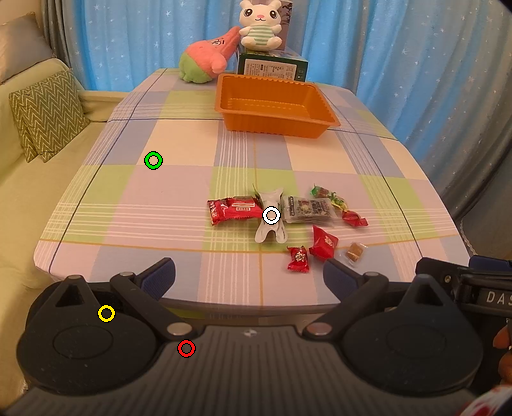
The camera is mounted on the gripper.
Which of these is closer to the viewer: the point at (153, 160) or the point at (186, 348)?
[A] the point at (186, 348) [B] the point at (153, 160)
[A]

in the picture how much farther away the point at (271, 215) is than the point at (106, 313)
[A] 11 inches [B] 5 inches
[A]

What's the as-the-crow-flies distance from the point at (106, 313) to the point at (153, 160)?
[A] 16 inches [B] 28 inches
[A]

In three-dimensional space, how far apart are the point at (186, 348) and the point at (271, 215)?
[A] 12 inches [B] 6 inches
[A]

